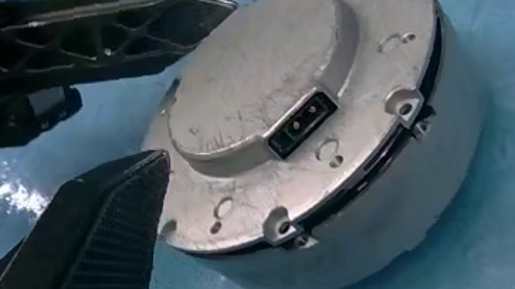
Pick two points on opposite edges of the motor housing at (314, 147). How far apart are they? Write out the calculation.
Real size ~ 8.1 cm
Endpoints: (238, 9), (381, 268)
Size in pixels = sqrt((381 - 238)**2 + (268 - 9)**2) = 296 px
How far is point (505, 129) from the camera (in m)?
0.148
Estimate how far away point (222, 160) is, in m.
0.134
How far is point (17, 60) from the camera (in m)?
0.170
